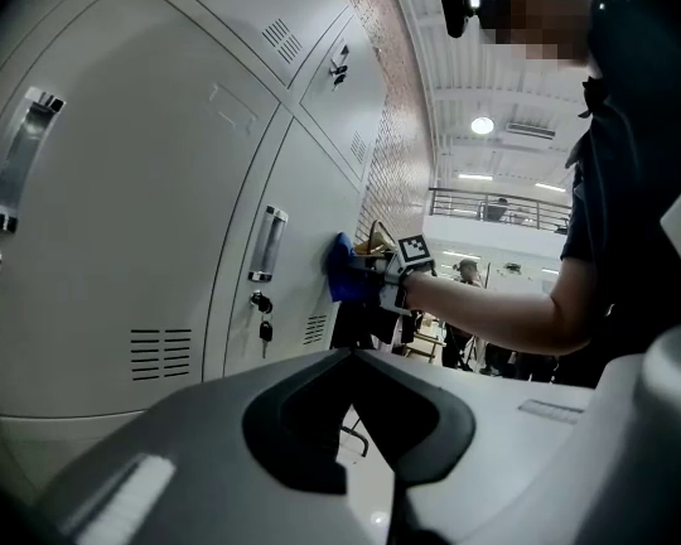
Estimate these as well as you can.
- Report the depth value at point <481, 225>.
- 152.8 inches
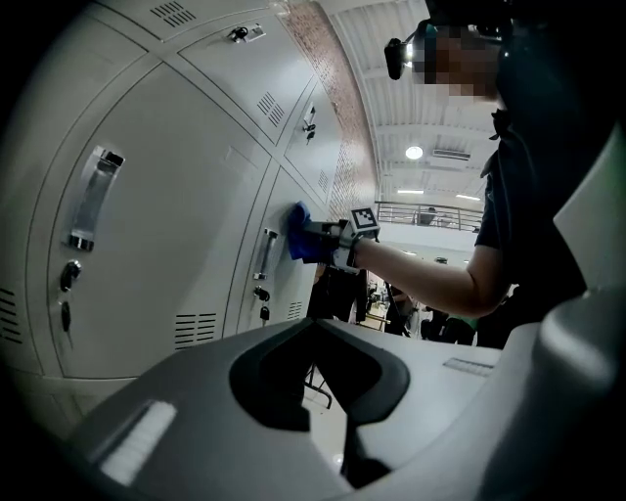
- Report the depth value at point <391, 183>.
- 192.3 inches
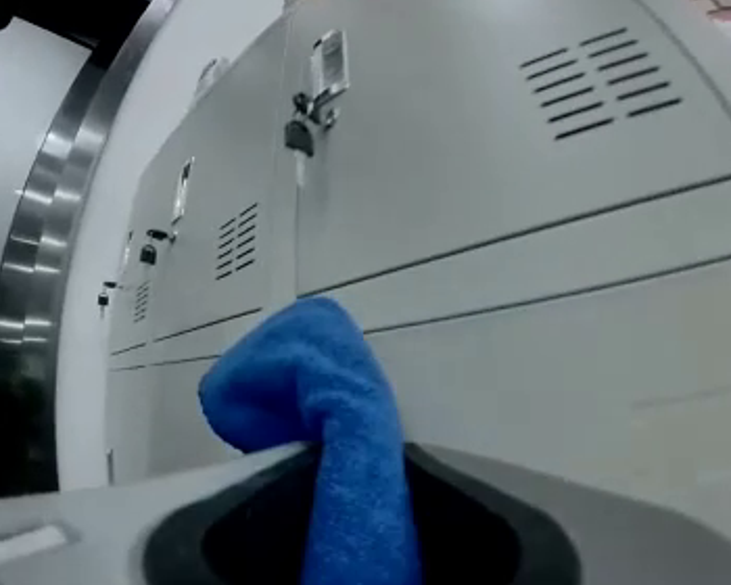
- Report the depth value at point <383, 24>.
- 8.9 inches
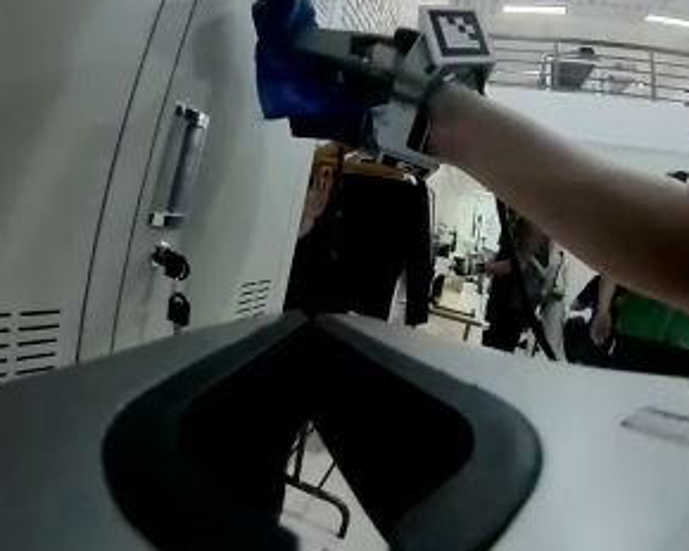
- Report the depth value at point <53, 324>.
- 8.5 inches
